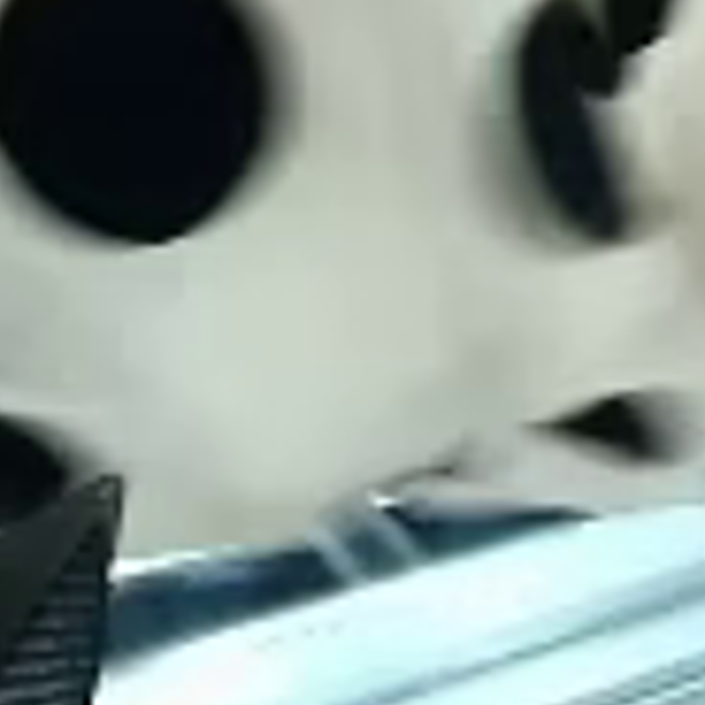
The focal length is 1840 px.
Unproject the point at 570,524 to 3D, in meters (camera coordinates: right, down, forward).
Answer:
(0.034, 0.027, 0.288)

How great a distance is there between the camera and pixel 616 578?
0.298 meters

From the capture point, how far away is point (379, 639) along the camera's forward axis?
279mm

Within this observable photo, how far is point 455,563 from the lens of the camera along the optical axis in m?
0.281

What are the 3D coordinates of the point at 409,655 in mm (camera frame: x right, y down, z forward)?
(9, 46, 283)

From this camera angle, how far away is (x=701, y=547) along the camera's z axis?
300mm

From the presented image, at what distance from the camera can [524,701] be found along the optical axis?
29.6 centimetres

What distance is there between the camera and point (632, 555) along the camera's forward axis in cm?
29.5

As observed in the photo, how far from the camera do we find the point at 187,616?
0.864ft

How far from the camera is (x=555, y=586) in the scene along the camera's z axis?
0.963 feet

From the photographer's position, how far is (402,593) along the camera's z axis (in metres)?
0.278
